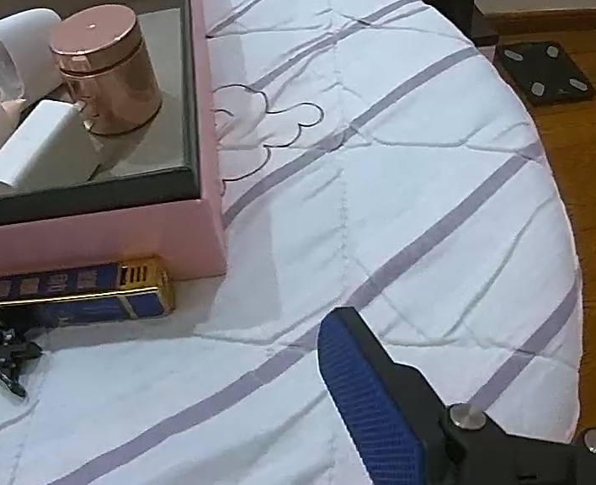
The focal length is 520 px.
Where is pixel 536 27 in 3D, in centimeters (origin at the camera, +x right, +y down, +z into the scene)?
(81.4, -63.5, 145.2)

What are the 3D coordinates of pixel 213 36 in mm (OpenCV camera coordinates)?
(-48, -126, 299)

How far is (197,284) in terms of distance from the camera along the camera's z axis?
201 millimetres

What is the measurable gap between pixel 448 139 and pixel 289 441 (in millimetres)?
153

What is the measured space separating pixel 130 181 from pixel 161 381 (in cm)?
7.2

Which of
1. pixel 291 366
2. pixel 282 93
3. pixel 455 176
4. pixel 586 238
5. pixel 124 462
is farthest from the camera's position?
pixel 586 238

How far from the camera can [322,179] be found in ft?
0.748

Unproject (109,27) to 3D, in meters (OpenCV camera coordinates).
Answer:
(-0.086, -0.101, 0.217)

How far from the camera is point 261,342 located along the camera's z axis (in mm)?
186

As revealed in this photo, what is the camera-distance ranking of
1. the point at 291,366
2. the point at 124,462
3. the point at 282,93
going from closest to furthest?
the point at 124,462 → the point at 291,366 → the point at 282,93

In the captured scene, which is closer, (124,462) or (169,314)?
(124,462)

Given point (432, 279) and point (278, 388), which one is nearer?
point (278, 388)

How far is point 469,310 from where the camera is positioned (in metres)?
0.189

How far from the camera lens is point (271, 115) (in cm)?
25.4

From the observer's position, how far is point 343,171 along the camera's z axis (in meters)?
0.230

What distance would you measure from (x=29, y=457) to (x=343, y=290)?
131 millimetres

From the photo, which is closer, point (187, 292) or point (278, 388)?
point (278, 388)

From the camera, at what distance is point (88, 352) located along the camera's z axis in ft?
0.604

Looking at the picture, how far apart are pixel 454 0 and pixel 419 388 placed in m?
1.053

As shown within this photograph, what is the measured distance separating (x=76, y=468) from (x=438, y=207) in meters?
0.172

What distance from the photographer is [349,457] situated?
0.525 ft

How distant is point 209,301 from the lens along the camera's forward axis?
196mm

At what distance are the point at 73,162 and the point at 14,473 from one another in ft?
0.451
